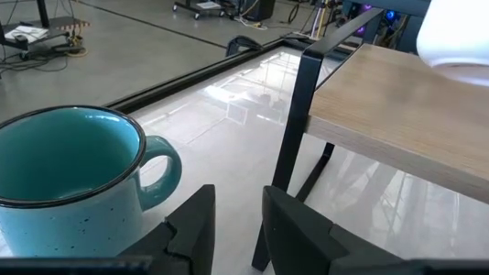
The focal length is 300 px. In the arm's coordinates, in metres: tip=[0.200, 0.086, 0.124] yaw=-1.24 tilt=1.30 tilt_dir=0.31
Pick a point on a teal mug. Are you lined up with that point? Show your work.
Teal mug: at (64, 180)
Spot straight below the gripper: below the image
Offset right in the image ≈ -0.130 m
Offset up in the image ≈ 0.108 m
Image right, in the arm's axes = (cos(yaw), sin(yaw)) = (cos(-1.24), sin(-1.24)) = (0.325, -0.946)
Image up, in the arm's axes = (-sin(yaw), cos(yaw)) = (0.946, 0.325)
Move = offset right · image right + offset up · image up = -0.130 · (0.325, -0.946) + 0.108 · (0.946, 0.325) = (0.060, 0.158) m
Target = tip + move = (0.200, 0.086) + (0.060, 0.158) = (0.260, 0.244) m
Distance to move = √(0.060² + 0.158²) = 0.169 m
Lined up (within 0.02 m)? 0.169 ≥ 0.02, so no
